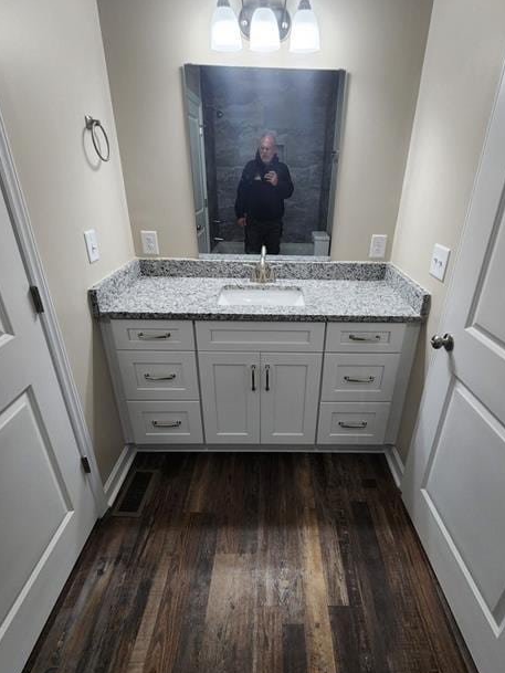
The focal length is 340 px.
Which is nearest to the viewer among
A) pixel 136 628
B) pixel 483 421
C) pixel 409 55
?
pixel 483 421

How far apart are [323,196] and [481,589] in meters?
1.66

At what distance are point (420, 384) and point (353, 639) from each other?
0.96 metres

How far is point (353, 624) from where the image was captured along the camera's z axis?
114 centimetres

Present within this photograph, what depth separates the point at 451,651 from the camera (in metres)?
1.06

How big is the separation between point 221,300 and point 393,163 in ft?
3.56

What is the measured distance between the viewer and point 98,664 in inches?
43.5

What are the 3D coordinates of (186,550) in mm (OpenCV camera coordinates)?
(-263, 872, 1408)

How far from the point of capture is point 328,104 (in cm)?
151

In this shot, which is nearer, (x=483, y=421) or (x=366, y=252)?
(x=483, y=421)

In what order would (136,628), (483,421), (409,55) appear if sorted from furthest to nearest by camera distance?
(409,55)
(136,628)
(483,421)

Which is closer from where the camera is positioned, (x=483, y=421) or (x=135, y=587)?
(x=483, y=421)

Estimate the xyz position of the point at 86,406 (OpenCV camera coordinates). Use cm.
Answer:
(-66, 28, 143)

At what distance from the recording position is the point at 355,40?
1402mm

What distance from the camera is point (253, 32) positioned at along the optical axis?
1348 mm

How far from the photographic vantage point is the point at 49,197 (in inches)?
45.6

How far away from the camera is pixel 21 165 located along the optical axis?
3.39ft

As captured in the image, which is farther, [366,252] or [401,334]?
[366,252]

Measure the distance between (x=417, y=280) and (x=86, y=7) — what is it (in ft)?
5.74

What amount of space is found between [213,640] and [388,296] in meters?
1.52

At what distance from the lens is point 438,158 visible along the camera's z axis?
1281 millimetres

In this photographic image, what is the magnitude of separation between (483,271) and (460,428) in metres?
0.51

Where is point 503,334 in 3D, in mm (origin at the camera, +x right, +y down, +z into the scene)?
(684, -7, 858)
